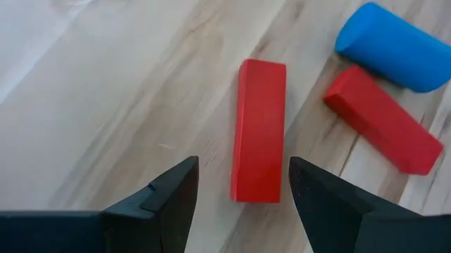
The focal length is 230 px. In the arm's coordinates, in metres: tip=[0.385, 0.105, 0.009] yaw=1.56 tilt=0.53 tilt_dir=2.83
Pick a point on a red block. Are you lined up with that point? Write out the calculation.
Red block: at (261, 108)
Where the gripper would land: (244, 168)
Error right in the picture ≈ 0.010 m
Error up in the picture ≈ 0.032 m
Picture right, in the arm's axes = (cos(yaw), sin(yaw)) = (cos(1.56), sin(1.56)) = (0.011, 1.000)
Picture up, in the arm's axes = (-sin(yaw), cos(yaw)) = (-1.000, 0.011)
Move = error right × picture right + error up × picture up = 0.010 × (0.011, 1.000) + 0.032 × (-1.000, 0.011) = (-0.032, 0.010) m
Goal = tip + move = (0.385, 0.105) + (-0.032, 0.010) = (0.353, 0.115) m
Length of the move = √((-0.032)² + 0.010²) = 0.034 m
Lined up (within 0.02 m)? 0.034 ≥ 0.02, so no
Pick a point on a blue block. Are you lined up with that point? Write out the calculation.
Blue block: at (381, 41)
Where the gripper would land: (244, 168)
Error right in the picture ≈ 0.080 m
Error up in the picture ≈ 0.072 m
Picture right, in the arm's axes = (cos(yaw), sin(yaw)) = (cos(1.56), sin(1.56)) = (0.011, 1.000)
Picture up, in the arm's axes = (-sin(yaw), cos(yaw)) = (-1.000, 0.011)
Move = error right × picture right + error up × picture up = 0.080 × (0.011, 1.000) + 0.072 × (-1.000, 0.011) = (-0.071, 0.081) m
Goal = tip + move = (0.385, 0.105) + (-0.071, 0.081) = (0.314, 0.186) m
Length of the move = √((-0.071)² + 0.081²) = 0.108 m
Lined up (within 0.02 m)? 0.108 ≥ 0.02, so no
